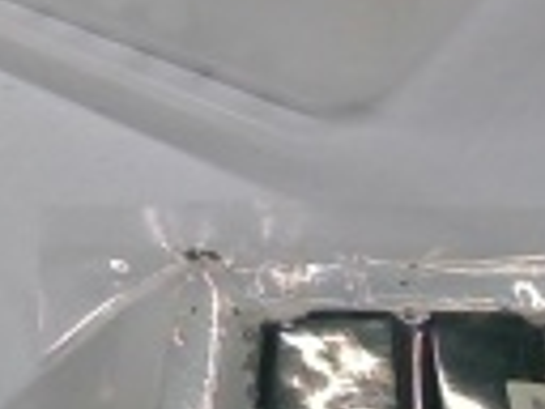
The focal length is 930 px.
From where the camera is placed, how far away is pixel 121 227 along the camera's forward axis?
0.812ft

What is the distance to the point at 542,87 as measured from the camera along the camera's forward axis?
0.277 m

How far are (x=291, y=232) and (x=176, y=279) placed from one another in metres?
0.032

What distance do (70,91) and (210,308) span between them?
0.332 feet

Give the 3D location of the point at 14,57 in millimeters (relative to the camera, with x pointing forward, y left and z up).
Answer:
(305, 87, 50)

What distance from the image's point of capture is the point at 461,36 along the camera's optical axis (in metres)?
0.298

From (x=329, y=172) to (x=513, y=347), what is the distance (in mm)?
71

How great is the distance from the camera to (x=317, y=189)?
254 millimetres

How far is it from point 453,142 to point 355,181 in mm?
31

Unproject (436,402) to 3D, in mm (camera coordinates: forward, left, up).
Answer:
(202, -34, -41)

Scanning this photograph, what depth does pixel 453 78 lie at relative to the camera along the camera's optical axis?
28.3 centimetres

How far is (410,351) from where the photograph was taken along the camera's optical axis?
213 mm

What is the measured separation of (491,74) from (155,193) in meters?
0.108

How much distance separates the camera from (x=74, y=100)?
0.287m

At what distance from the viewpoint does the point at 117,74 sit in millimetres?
295

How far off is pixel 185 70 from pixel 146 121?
0.025m

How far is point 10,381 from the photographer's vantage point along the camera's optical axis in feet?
0.705

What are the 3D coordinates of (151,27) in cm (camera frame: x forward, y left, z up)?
(28.8, 3.9, 5.6)
